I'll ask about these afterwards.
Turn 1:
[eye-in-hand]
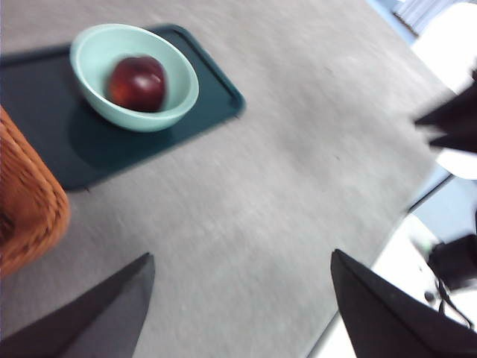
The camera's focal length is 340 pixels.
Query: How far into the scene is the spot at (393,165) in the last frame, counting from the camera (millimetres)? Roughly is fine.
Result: 569
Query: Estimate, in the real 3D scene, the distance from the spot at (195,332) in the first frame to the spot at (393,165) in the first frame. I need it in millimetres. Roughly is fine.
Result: 426
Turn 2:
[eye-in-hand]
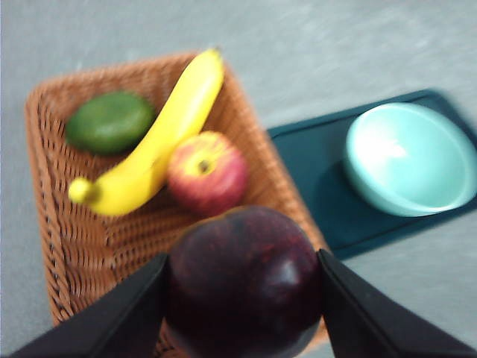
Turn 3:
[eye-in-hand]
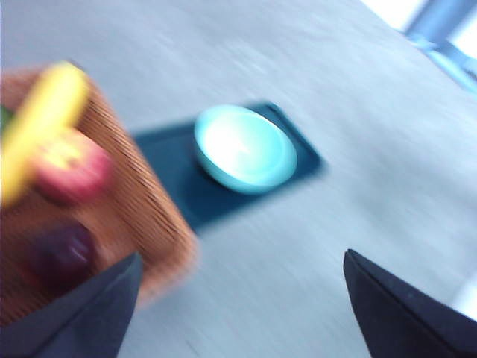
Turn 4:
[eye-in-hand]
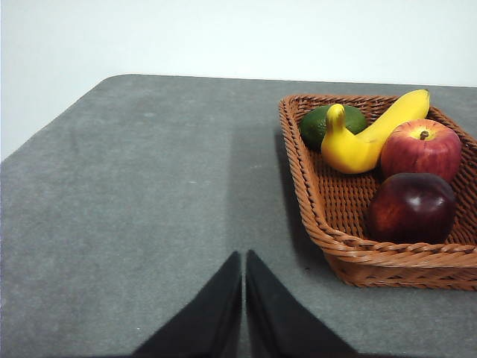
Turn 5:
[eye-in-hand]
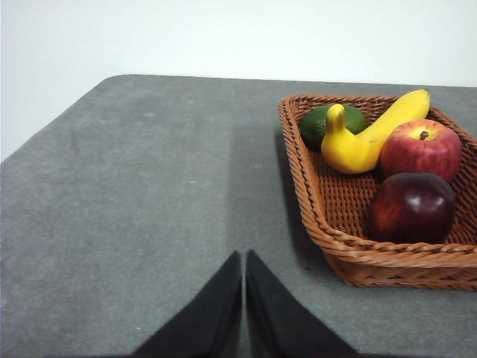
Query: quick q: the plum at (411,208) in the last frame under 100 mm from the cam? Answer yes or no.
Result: no
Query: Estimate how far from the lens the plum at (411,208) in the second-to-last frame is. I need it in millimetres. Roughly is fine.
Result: 251
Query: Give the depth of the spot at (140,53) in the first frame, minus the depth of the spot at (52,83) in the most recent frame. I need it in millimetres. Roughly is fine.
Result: -314
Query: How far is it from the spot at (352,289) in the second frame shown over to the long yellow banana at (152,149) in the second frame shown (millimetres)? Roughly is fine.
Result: 248
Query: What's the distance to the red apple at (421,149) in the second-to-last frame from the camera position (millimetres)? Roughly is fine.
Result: 309
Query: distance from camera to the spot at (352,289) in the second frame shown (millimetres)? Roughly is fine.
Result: 92
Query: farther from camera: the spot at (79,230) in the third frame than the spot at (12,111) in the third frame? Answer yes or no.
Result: no
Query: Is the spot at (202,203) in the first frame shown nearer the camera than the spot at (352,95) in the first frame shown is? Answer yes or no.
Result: yes
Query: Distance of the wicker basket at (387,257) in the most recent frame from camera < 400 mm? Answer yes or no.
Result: yes
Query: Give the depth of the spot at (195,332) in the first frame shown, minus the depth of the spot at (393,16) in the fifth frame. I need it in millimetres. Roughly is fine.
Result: -341
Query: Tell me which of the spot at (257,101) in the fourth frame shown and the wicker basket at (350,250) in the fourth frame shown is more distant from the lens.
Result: spot at (257,101) in the fourth frame shown
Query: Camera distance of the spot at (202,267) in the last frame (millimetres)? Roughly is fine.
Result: 271
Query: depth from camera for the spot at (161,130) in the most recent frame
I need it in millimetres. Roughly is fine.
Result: 479
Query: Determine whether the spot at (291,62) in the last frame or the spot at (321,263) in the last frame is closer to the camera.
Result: spot at (321,263) in the last frame
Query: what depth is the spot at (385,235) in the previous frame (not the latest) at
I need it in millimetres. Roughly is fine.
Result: 273
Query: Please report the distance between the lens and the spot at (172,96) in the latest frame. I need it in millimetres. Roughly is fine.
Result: 601
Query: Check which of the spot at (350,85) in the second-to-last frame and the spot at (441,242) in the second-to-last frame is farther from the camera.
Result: spot at (350,85) in the second-to-last frame
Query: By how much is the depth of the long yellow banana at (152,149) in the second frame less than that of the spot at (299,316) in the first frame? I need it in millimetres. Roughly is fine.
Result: 54
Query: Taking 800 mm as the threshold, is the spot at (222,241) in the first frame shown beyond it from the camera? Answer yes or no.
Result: no
